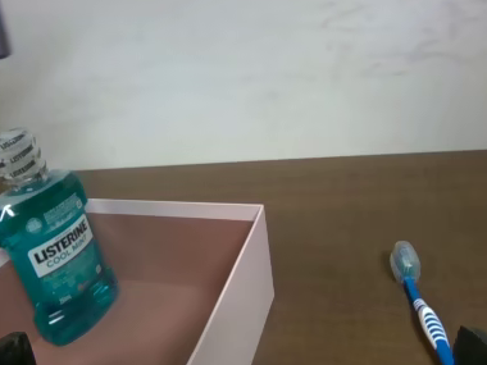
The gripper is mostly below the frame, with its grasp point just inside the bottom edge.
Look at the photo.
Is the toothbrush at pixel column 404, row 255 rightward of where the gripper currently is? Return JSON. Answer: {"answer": true}
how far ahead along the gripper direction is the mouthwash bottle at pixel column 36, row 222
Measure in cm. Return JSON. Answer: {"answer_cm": 19.2}
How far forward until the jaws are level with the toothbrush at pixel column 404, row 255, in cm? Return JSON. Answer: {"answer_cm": 23.6}
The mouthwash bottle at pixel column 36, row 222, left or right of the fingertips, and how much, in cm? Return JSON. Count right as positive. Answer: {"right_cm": -14.3}
